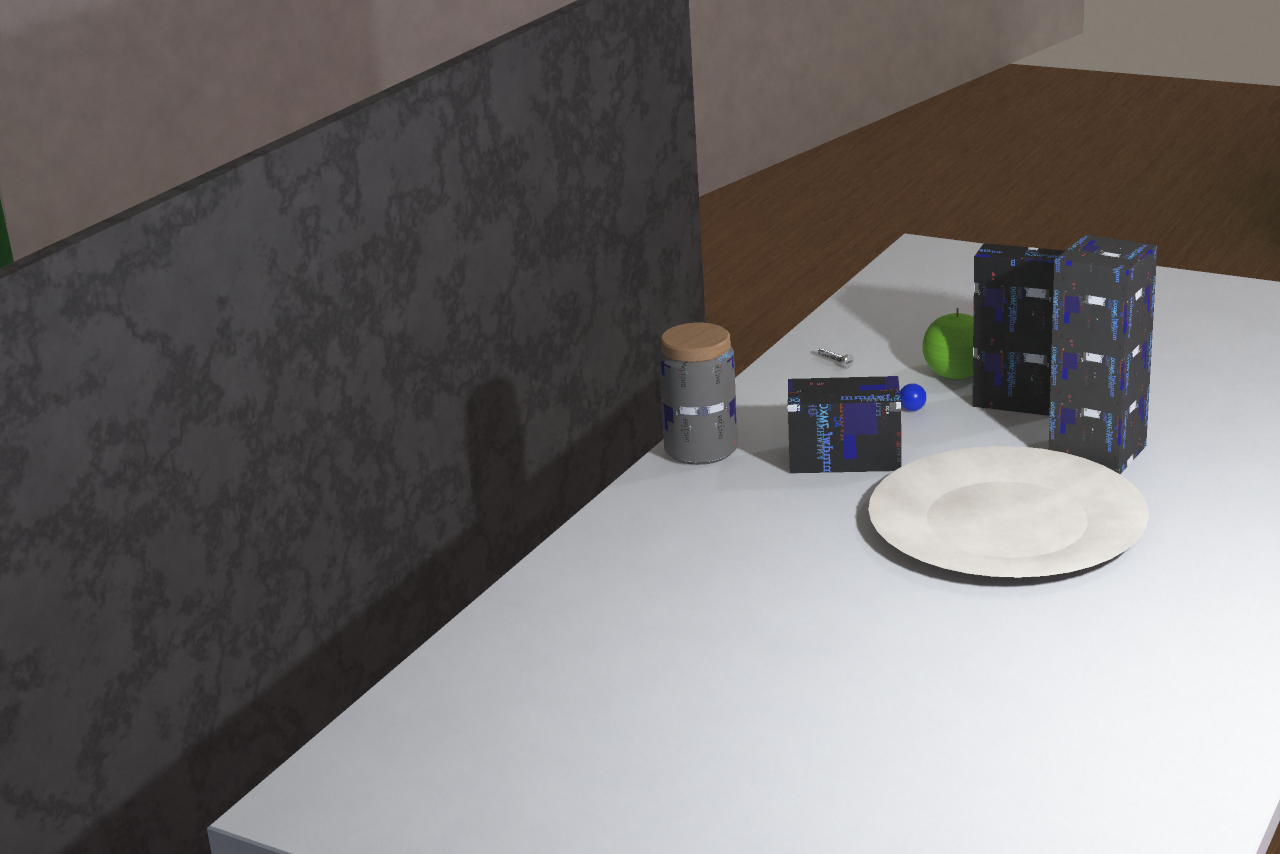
I want to know how far the ball at (913, 397) is from the camera.
a) 1.3 m
b) 2.1 m
Answer: b)
Who is nearer to the camera, the surface at (980, 157) or the box at (844, 424)?
a) the box at (844, 424)
b) the surface at (980, 157)
Answer: a)
Any idea how far the bolt at (837, 357) is from the surface at (980, 157)?
a) 2.1 m
b) 6.3 m
c) 1.2 m
d) 3.6 m
Answer: d)
What distance separates the bolt at (837, 357) from the camera?
a) 1.2 m
b) 2.2 m
Answer: b)
Depth estimate for the surface at (724, 607), please.
a) 1.0 m
b) 3.3 m
c) 6.2 m
d) 1.8 m
Answer: d)
Camera distance of the surface at (422, 210)?
a) 2.2 m
b) 1.1 m
Answer: a)
